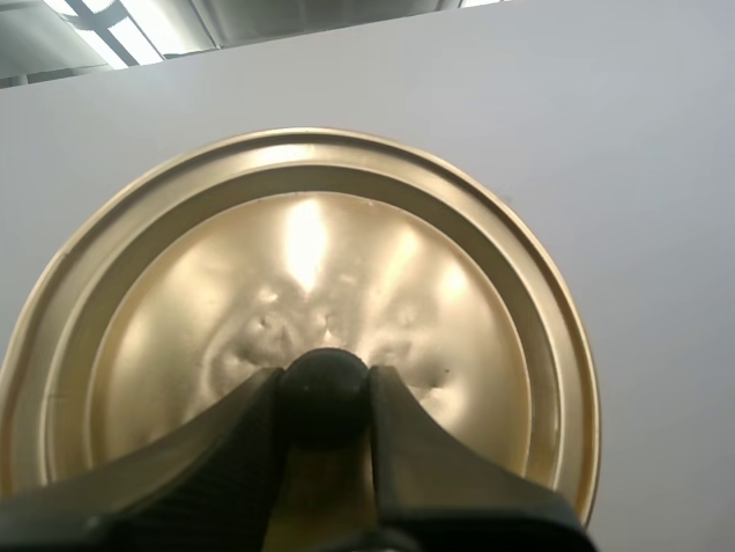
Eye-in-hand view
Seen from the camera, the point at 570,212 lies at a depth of 37 cm.
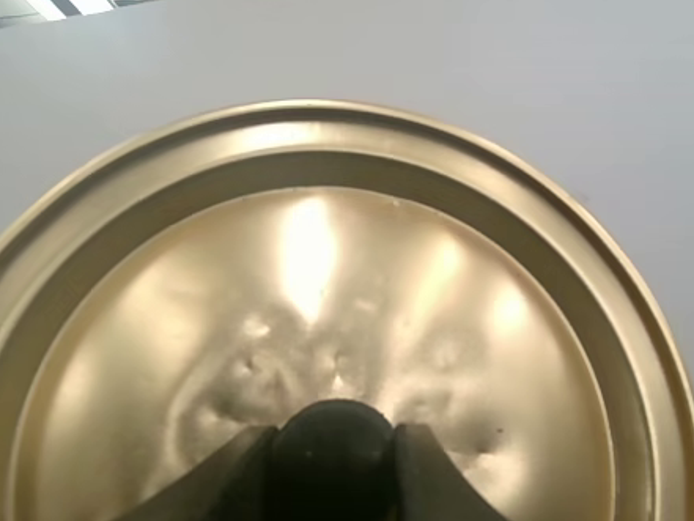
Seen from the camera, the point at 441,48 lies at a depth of 40 cm.
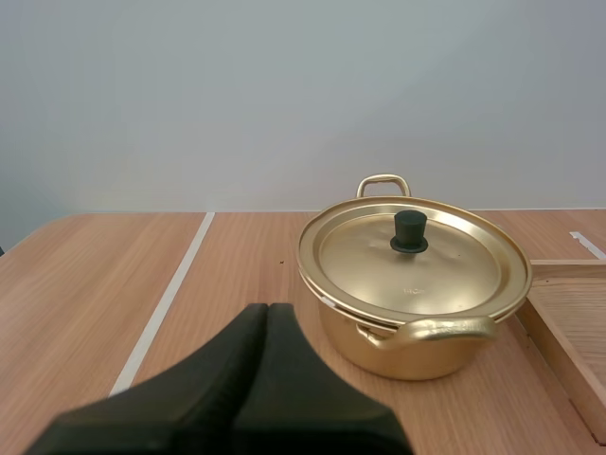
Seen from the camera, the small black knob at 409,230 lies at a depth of 26 cm.
